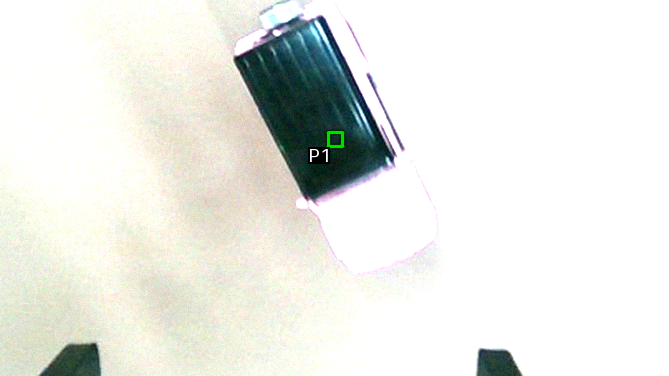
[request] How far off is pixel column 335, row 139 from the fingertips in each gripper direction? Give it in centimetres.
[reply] right: 1.1 centimetres / up: 4.5 centimetres / forward: 10.3 centimetres
